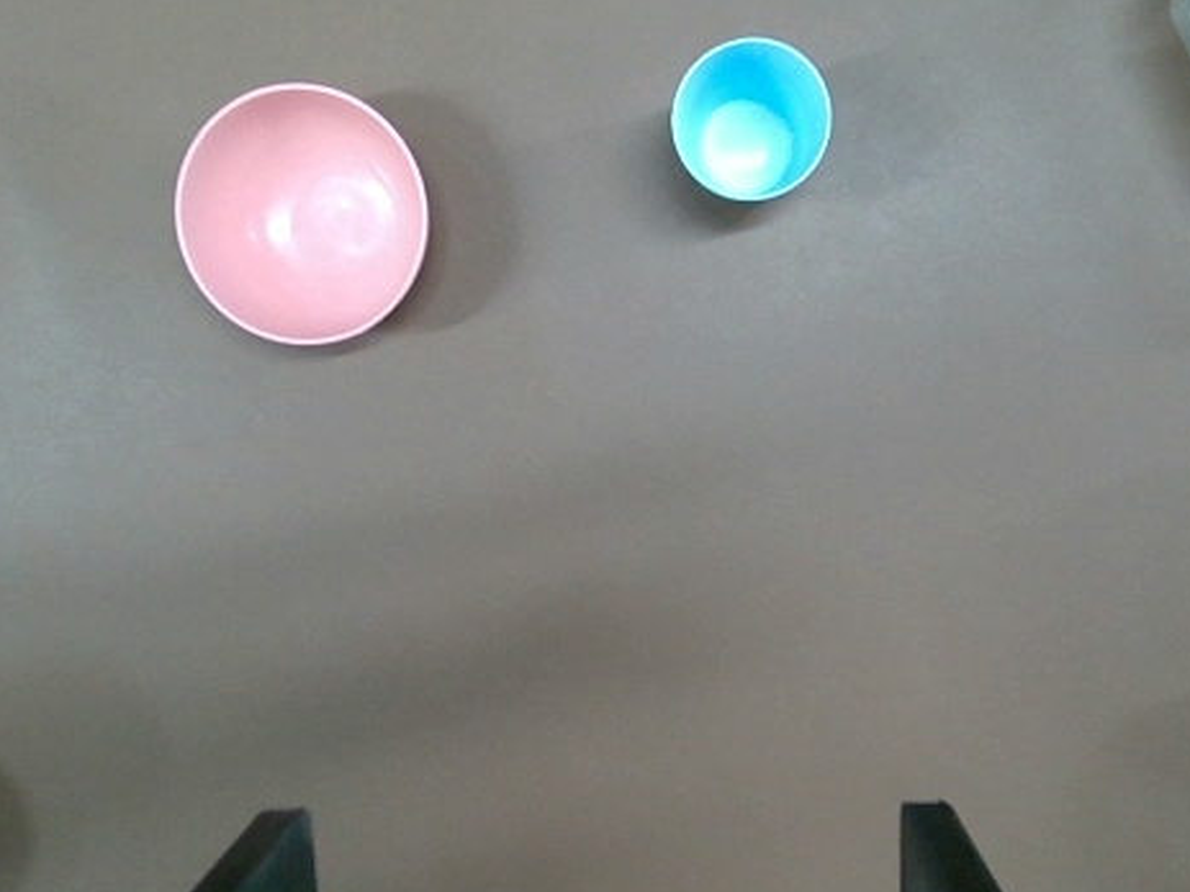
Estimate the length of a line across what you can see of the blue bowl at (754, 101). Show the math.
True size ≈ 9.0 cm
Edge pixels: (738, 39), (765, 199)
Size in the image = √((765 − 738)² + (199 − 39)²) = 162 px
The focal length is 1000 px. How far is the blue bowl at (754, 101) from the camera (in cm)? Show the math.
Distance from the camera = focal length × true size / size in the image = 1000 × 9.0 / 162 = 55.6 cm
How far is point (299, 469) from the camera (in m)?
0.591
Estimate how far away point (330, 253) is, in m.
0.564
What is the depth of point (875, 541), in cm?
58.3
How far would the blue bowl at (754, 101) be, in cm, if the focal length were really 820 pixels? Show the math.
Distance from the camera = focal length × true size / size in the image = 820 × 9.0 / 162 = 45.6 cm
